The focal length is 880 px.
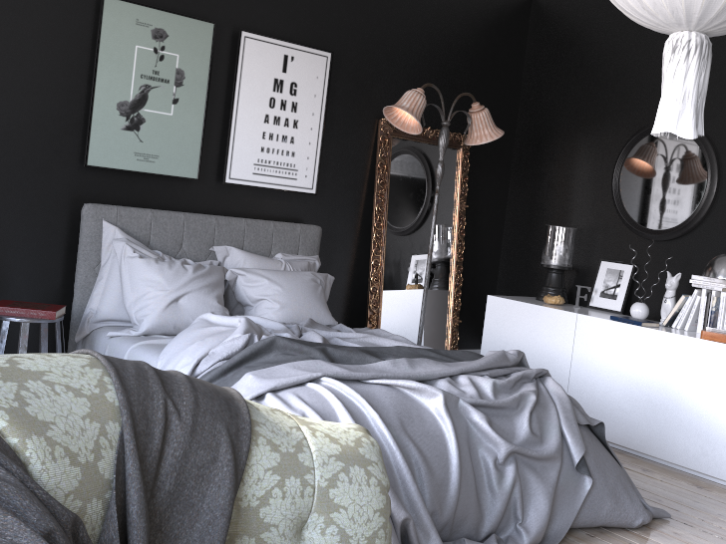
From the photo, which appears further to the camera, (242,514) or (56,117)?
(56,117)

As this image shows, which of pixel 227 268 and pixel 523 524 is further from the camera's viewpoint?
pixel 227 268

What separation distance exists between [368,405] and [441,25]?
4336 millimetres

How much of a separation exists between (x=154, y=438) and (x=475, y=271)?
20.8 ft

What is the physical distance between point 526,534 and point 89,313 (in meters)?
2.92

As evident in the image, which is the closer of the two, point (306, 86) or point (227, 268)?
point (227, 268)

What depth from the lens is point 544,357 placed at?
21.9ft

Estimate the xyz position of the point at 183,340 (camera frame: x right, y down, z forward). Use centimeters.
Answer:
(-93, 35, 462)

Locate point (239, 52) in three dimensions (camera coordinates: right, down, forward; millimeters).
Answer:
(-849, -1517, 6085)

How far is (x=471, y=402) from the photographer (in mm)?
4132

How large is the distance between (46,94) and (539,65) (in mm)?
4230

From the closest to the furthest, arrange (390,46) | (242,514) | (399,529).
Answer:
(242,514), (399,529), (390,46)

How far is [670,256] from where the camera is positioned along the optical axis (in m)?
6.58

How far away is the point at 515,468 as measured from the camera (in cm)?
407

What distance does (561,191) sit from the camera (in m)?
7.44

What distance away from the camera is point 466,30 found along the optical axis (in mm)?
7373

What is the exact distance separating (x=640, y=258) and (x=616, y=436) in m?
1.47

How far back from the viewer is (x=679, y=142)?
6.52m

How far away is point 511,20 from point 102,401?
268 inches

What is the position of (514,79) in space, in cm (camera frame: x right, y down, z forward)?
(134, -172, 779)

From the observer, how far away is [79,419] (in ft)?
4.81

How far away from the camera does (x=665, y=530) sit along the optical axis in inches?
179

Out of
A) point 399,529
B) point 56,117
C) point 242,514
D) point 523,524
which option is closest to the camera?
point 242,514
